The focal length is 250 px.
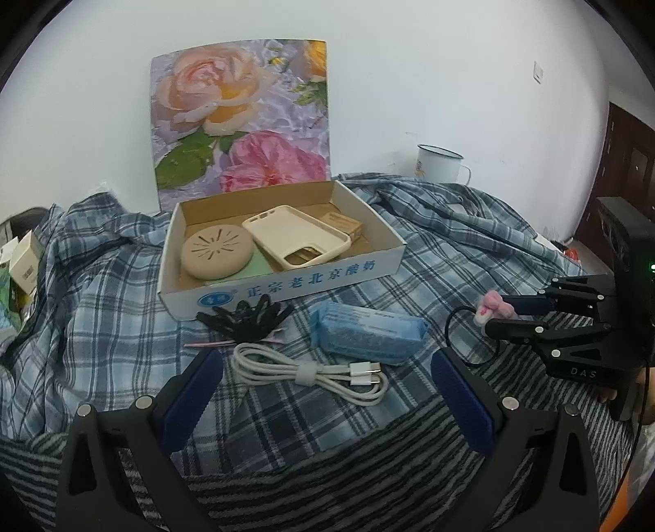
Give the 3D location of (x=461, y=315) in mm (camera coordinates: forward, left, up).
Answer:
(226, -136, -41)

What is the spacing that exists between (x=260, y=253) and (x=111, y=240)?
236 mm

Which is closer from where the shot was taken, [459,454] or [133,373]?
[459,454]

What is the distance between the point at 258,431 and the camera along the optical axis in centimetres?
13.7

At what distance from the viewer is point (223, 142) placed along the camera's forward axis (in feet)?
1.08

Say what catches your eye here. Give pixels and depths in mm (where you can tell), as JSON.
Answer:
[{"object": "plush bunny hair tie", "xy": [493, 307]}, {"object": "blue tissue pack", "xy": [366, 333], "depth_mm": 162}, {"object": "plaid cloth", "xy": [102, 327]}, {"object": "white charging cable", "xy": [315, 374]}, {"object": "cardboard box", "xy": [282, 282], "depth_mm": 213}]

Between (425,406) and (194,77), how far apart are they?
0.50 metres

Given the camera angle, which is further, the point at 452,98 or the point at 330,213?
the point at 452,98

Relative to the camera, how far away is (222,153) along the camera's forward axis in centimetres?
33.8

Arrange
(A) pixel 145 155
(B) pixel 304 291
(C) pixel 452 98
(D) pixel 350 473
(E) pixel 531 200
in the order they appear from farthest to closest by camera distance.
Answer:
(E) pixel 531 200 > (C) pixel 452 98 > (A) pixel 145 155 > (B) pixel 304 291 > (D) pixel 350 473

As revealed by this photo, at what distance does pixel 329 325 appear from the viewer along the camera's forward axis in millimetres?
165

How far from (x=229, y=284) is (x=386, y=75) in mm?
518

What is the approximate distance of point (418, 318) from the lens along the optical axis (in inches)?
6.61

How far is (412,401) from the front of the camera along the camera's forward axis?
0.16 meters

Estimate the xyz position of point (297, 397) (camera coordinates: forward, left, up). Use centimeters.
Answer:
(16.0, 2.1, -8.6)

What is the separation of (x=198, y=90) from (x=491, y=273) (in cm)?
50.5

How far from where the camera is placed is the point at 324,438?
0.451 feet

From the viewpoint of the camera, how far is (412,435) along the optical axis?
0.13 m
